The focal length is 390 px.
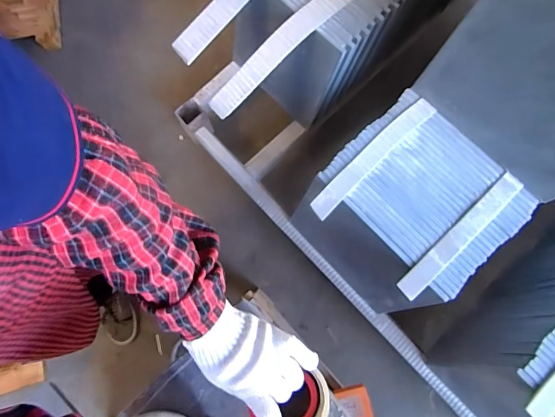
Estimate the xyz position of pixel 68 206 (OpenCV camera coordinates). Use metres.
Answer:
(-0.127, -0.002, 0.231)

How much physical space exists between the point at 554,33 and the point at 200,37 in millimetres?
595

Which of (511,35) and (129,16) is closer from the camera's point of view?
(511,35)

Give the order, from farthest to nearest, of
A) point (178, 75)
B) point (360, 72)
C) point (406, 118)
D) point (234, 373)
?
point (178, 75)
point (360, 72)
point (406, 118)
point (234, 373)

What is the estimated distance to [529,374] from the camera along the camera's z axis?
676mm

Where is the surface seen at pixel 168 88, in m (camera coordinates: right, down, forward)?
(-0.353, -0.387, 1.237)

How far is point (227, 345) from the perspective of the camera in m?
0.432

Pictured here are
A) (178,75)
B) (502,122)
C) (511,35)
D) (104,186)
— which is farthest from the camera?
(178,75)

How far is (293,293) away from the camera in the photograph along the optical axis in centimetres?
111.6

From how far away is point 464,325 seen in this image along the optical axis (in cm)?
98.8

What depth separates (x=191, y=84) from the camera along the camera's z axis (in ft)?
4.036

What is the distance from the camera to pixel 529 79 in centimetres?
58.0

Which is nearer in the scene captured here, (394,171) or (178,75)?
(394,171)

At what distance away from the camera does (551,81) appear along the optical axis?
0.557 meters

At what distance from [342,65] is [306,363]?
62.0 centimetres

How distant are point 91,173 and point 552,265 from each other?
0.947m

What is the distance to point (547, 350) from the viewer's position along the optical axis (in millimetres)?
683

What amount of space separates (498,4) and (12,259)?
0.673m

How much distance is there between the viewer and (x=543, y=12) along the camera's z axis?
507 mm

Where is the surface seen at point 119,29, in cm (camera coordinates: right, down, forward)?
(-55.8, -63.2, 133.1)

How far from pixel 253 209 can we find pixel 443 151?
23.65 inches

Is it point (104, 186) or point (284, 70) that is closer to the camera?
point (104, 186)

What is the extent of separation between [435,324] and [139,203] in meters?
1.017
